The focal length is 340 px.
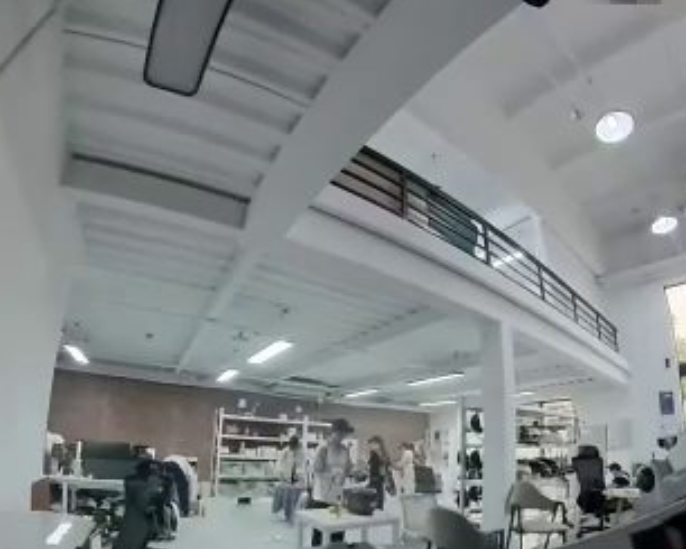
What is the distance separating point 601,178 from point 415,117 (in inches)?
150.41

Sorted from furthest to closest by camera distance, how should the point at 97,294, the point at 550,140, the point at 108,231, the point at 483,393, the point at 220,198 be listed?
the point at 550,140 → the point at 97,294 → the point at 483,393 → the point at 108,231 → the point at 220,198

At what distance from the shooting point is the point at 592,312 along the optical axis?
5613 millimetres

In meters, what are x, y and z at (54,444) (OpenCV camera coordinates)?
(-3.607, 1.820, 3.046)

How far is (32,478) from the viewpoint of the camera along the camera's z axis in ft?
4.654

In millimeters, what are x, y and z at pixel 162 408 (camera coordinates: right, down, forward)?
(-3252, 2221, 5250)

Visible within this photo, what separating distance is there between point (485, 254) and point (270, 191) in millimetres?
2744

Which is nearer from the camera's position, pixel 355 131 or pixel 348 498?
pixel 355 131

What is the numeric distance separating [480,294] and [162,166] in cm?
274.0

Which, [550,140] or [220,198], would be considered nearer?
[220,198]

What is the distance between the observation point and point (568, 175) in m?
5.560

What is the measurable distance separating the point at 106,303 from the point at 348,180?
3123 mm

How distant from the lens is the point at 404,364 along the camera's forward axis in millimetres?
5317

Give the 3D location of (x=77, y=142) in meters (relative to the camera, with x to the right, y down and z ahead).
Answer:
(-1.431, -0.827, 1.655)

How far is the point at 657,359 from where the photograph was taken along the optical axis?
203.32 inches

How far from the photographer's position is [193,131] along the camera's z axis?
1.721 meters

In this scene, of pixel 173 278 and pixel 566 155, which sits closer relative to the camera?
pixel 173 278

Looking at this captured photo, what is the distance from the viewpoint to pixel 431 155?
4955 millimetres

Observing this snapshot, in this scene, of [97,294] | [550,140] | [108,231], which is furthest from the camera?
[550,140]

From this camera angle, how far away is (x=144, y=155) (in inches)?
71.87

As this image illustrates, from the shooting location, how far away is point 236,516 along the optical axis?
4.344 meters

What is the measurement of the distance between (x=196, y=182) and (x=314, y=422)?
432.8 centimetres

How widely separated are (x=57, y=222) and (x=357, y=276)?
200.5cm
